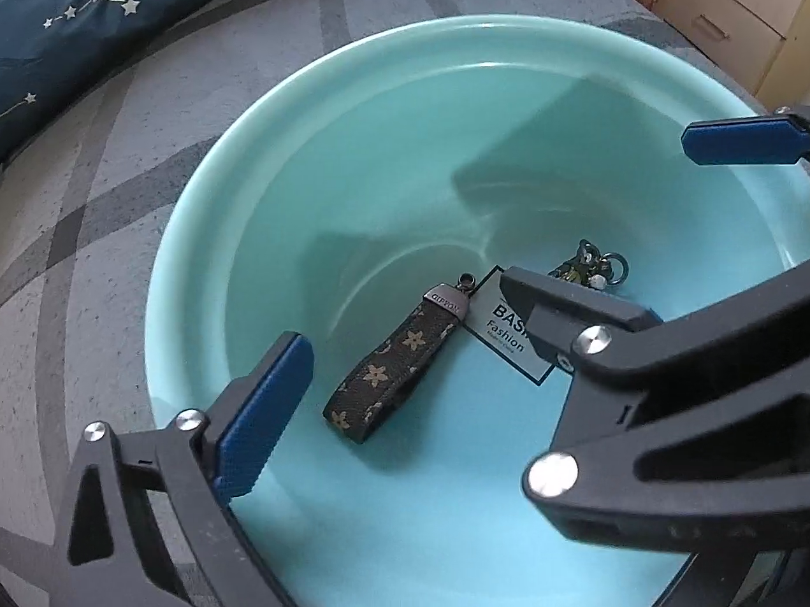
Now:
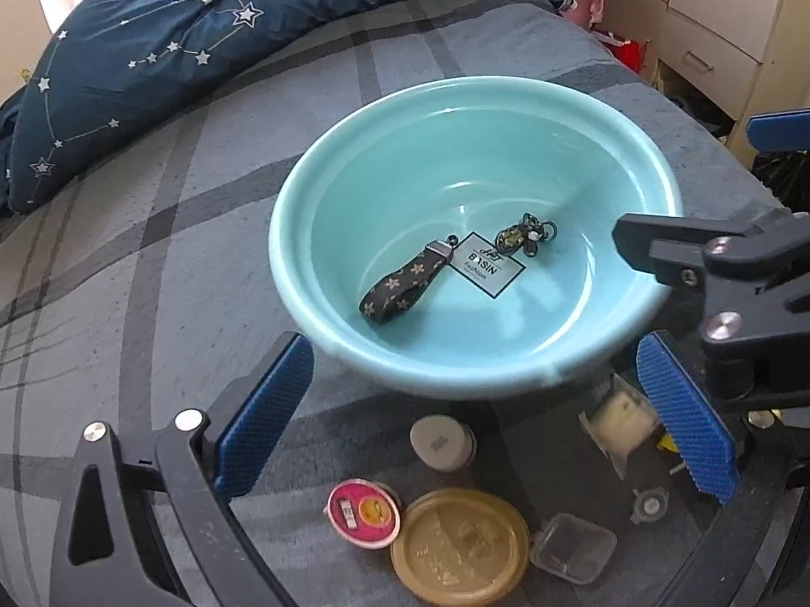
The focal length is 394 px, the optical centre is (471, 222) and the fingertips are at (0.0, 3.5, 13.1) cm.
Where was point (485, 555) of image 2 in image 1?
out of view
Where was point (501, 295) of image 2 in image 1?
[548, 379]
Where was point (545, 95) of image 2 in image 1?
[595, 47]
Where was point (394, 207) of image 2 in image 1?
[369, 222]
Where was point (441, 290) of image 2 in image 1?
[453, 368]
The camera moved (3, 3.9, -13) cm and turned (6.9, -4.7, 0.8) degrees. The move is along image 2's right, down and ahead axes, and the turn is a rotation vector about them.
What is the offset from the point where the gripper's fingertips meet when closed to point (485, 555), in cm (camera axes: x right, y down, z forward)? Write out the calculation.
Match in image 1: out of view, so can't triangulate
Estimated depth ≈ 16.0 cm
Right of the camera ≈ 0.7 cm
Down from the camera ≈ 18.5 cm
From the fingertips = (right, down, depth) - fingertips = (0.7, 18.5, 16.0) - (0.0, 3.5, 13.1) = (0.7, 15.0, 2.9) cm
Is that point where the fingertips would close? no
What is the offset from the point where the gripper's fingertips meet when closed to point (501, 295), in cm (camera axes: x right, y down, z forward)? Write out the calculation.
Match in image 1: (548, 379)
Lens distortion: small
Without the rotation = (548, 379) rotated by (-6.9, 4.7, -0.8) degrees = (591, 440)
Parallax in y = 440 - 295 = 145 px
Pixels from centre = 440 - 222 = 218 px
Depth = (focal length · move down - pixels from centre · move ahead) / parallax = (394 · 3.9 - 218 · (-13)) / 145 = (1536.6 - (-2834)) / 145 = 4370.6 / 145 = 30.1 cm
Right of the camera = (x - centre x) · depth / focal length = (501 - 471) · 30.1 / 394 = 2.3 cm
Down from the camera = (y - centre y) · depth / focal length = (295 - 222) · 30.1 / 394 = 5.6 cm
From the fingertips = (right, down, depth) - fingertips = (2.3, 5.6, 30.1) - (0.0, 3.5, 13.1) = (2.3, 2.1, 17.0) cm
Is that point where the fingertips would close? no
